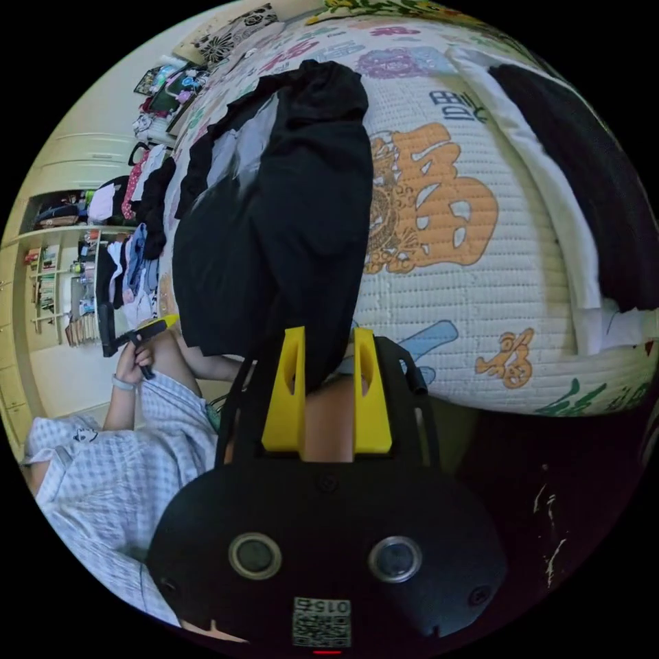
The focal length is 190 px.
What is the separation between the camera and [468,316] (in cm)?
13.4

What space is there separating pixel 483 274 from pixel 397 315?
82mm

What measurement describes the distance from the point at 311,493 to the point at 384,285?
0.159 m

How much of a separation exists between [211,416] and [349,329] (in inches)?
17.31

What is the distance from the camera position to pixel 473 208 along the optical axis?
115 millimetres

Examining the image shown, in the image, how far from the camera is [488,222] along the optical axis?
11.2cm

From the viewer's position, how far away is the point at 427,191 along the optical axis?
0.427 feet

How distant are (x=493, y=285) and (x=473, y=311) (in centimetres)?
2.9

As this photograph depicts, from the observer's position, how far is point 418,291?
0.494 ft

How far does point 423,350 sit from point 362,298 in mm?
73

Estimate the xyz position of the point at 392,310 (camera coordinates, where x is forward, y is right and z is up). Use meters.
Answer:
(0.163, 0.055, 0.022)

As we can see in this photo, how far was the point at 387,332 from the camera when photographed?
0.168m

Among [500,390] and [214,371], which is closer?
[500,390]

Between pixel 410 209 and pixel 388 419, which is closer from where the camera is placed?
pixel 388 419

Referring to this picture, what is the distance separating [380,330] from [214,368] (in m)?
0.521

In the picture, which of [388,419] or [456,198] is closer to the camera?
[388,419]

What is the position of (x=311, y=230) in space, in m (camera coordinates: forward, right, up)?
(0.171, -0.018, 0.102)

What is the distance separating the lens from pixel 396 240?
152 millimetres

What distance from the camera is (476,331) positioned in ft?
0.433

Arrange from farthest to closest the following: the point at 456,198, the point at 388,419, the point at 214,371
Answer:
the point at 214,371, the point at 456,198, the point at 388,419

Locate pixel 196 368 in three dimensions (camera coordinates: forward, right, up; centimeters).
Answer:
(47.2, -38.5, -9.6)

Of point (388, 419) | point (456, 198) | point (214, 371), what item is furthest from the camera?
point (214, 371)

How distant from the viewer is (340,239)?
16.8cm
